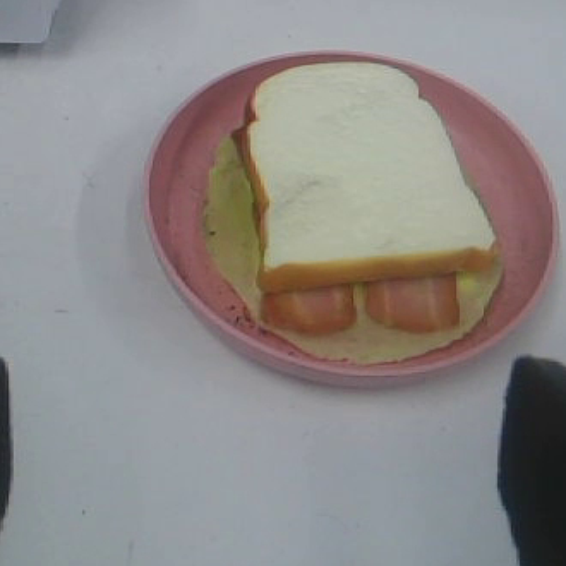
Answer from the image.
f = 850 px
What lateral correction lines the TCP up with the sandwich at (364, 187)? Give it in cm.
5.4 right
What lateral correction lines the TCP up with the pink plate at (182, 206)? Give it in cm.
3.3 left
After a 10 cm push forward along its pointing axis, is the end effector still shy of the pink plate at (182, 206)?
Yes
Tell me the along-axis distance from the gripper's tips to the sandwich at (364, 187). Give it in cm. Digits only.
27.0
